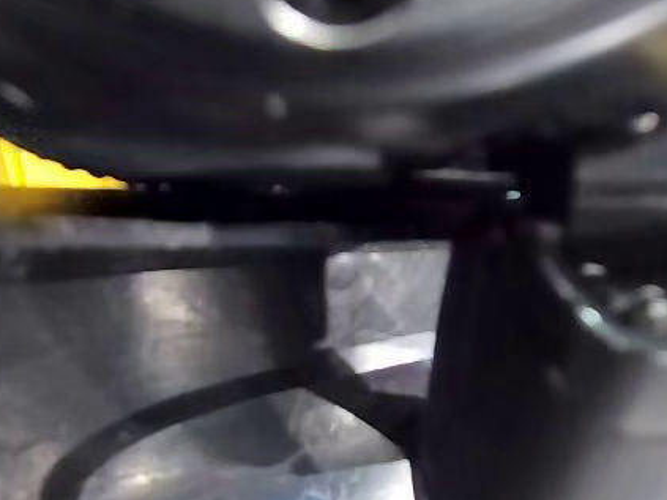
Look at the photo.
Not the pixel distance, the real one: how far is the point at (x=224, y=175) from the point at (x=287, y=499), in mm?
62
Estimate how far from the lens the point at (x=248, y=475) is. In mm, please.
81
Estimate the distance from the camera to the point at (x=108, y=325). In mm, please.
68
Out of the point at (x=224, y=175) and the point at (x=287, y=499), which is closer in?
point at (x=224, y=175)
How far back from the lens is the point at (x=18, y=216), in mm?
61
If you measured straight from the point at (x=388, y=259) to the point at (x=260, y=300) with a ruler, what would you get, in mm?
22
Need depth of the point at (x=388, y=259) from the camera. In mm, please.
77
